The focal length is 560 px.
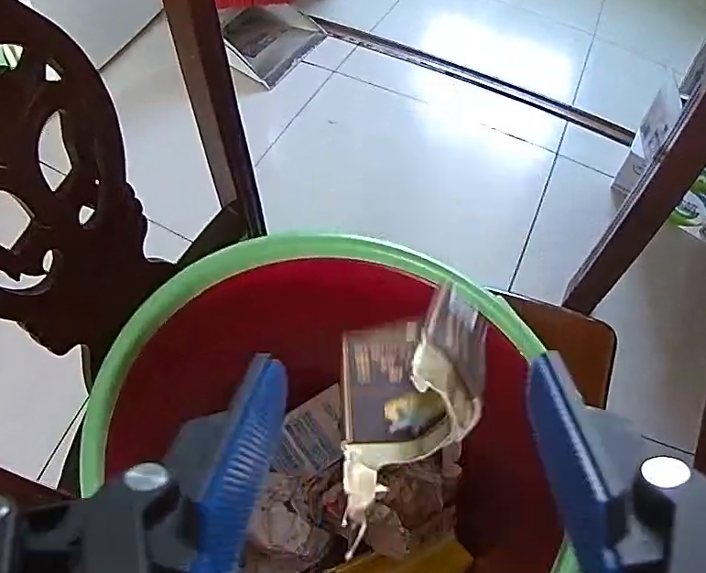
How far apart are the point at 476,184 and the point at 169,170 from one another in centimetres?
67.9

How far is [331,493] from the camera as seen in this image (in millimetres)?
351

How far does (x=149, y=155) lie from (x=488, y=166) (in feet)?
2.538

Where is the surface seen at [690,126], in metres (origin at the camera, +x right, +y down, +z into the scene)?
(0.423, -0.194, 0.597)

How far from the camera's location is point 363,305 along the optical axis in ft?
1.091

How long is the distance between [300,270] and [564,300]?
2.766 feet

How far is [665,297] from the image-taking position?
41.20 inches

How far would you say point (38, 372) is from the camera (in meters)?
0.949

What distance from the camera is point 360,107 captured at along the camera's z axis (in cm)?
130.1

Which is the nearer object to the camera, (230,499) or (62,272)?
(230,499)

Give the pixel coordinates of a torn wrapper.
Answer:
[406,409]

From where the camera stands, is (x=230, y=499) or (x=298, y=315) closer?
(x=230, y=499)

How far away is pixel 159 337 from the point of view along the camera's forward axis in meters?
0.281

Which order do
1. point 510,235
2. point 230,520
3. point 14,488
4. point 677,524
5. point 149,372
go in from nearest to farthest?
point 677,524 < point 230,520 < point 149,372 < point 14,488 < point 510,235

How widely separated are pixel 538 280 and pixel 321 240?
0.866 metres

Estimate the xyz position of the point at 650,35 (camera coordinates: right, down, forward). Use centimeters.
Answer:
(98.3, -82.4, 155.2)

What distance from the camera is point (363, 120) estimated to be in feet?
4.192

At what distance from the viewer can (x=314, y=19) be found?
1.469 m
